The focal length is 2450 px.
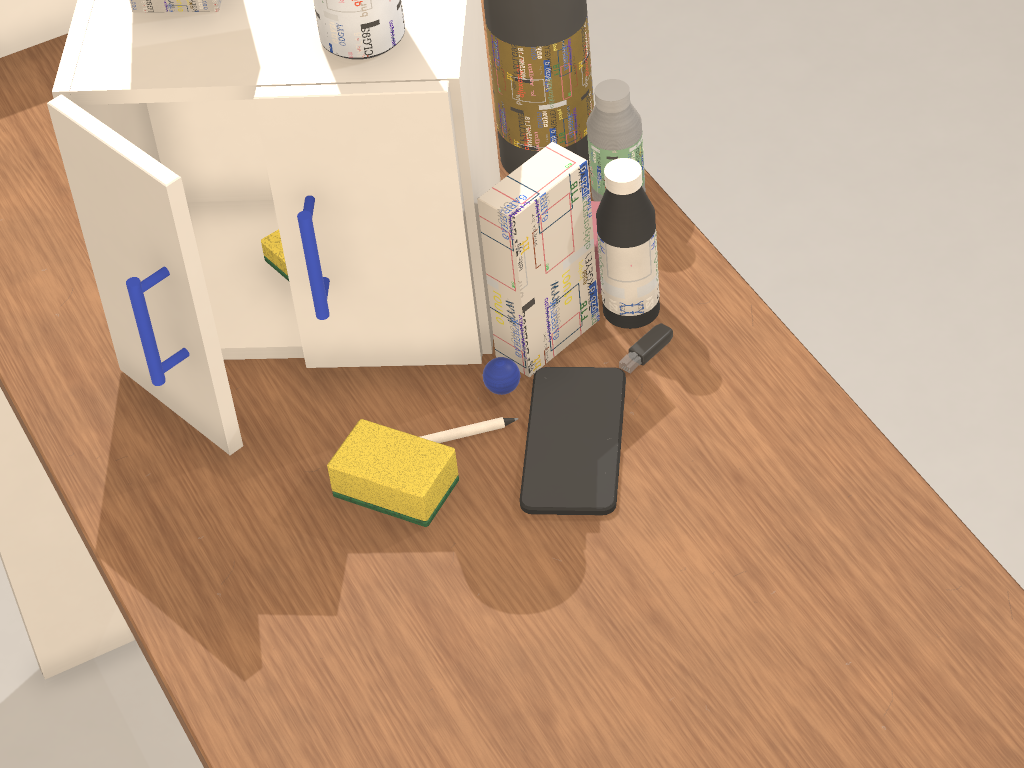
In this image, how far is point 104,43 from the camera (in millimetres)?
1899

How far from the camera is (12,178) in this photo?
88.60 inches

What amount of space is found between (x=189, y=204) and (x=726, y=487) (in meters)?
0.58

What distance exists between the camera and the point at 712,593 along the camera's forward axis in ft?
6.05

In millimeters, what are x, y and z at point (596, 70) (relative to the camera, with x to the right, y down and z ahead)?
(128, -474, 3704)

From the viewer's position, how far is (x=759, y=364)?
200.7 cm

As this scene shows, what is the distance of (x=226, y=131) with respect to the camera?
212.5 centimetres

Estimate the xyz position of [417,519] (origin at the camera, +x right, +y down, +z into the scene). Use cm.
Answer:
(-7.4, 10.6, 191.0)

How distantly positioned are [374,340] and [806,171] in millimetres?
1605

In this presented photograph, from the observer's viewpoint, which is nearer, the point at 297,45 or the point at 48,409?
the point at 297,45

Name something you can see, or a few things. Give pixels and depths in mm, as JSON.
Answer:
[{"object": "box", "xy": [540, 257], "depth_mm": 1946}, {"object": "plug", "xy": [646, 347], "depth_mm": 2014}]

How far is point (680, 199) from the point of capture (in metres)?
3.48

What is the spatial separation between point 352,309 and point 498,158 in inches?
11.47

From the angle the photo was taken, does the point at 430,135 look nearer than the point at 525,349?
Yes

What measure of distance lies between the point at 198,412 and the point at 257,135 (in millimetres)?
283

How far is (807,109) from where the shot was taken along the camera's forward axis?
360.1 centimetres

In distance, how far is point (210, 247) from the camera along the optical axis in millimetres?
2141
